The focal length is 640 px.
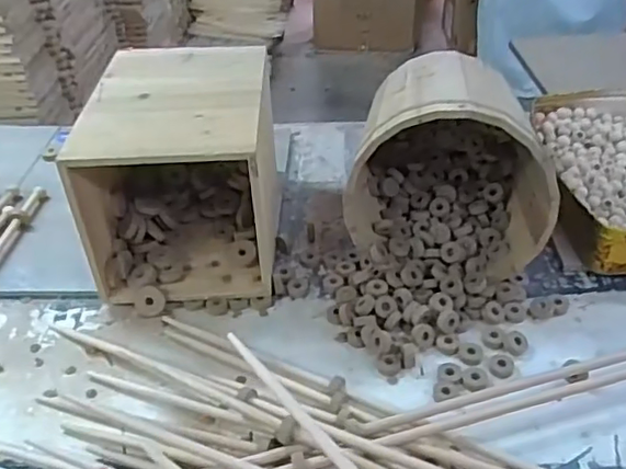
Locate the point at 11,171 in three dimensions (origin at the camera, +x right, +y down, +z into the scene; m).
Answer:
(-0.444, -0.093, 0.948)

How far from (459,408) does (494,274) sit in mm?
186

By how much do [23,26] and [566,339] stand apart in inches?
41.23

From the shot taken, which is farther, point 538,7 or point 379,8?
point 379,8

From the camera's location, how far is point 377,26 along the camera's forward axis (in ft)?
8.416

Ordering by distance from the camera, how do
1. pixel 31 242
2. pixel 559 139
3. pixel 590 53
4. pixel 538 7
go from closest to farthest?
pixel 31 242 → pixel 559 139 → pixel 590 53 → pixel 538 7

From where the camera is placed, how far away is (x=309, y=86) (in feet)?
7.906

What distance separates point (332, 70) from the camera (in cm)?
249.6

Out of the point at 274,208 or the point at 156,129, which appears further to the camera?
the point at 274,208

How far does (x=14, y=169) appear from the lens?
950mm

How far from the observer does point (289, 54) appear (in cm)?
262.8

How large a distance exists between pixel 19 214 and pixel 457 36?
81.38 inches

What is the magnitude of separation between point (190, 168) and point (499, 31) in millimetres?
1685

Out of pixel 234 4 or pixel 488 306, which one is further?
pixel 234 4

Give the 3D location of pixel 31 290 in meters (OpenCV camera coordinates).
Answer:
(-0.342, 0.069, 0.783)

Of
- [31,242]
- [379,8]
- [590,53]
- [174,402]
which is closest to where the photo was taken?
[174,402]

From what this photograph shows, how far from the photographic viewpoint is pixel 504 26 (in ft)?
7.128

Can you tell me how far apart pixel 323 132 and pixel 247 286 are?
39.2 centimetres

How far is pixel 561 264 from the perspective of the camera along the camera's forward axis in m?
0.771

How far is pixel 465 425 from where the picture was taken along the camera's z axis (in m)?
0.603

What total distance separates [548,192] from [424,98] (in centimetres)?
16.3

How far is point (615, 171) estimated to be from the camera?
869 millimetres

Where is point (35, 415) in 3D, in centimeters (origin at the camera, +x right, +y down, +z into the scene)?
(-27.6, 18.1, 64.1)
